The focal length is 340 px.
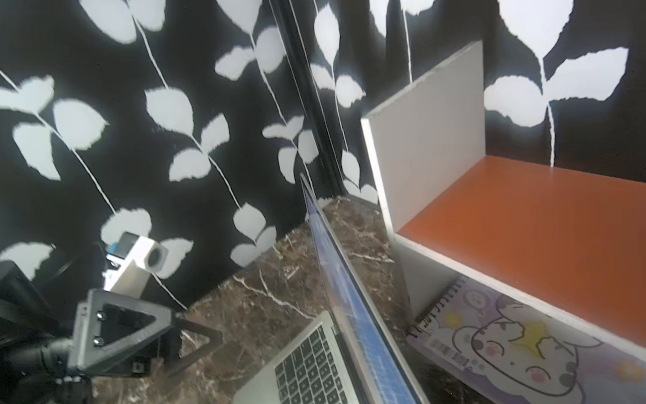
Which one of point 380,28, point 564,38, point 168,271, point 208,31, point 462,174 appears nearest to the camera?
point 462,174

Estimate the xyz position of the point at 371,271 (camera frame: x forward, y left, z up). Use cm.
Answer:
(66.1, -9.4, -13.2)

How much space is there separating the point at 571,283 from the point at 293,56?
2.363ft

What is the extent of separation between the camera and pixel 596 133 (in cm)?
41.3

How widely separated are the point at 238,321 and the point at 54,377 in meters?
0.37

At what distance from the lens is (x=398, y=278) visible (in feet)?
1.21

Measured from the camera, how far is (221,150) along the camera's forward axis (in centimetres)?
77.1

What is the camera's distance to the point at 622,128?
39.2 cm

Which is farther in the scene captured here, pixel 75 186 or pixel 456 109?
pixel 75 186

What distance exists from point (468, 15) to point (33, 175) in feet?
2.38

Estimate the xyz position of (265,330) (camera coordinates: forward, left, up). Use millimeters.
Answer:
(621, 112, -233)

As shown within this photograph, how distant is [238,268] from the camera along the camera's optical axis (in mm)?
858

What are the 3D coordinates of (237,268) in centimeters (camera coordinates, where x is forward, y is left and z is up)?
(85.6, 22.4, -16.4)

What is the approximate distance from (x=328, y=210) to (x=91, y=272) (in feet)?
1.80

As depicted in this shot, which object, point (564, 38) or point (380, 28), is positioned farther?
point (380, 28)

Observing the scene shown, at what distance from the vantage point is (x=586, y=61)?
39.1cm

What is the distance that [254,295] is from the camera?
710mm

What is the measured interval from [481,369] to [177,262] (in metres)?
0.66

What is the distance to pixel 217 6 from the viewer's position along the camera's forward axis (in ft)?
2.31

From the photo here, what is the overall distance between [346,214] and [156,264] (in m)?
0.53

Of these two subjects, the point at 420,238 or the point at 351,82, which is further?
the point at 351,82

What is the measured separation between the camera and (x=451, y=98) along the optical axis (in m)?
0.33

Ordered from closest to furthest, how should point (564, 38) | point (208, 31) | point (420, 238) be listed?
point (420, 238) < point (564, 38) < point (208, 31)
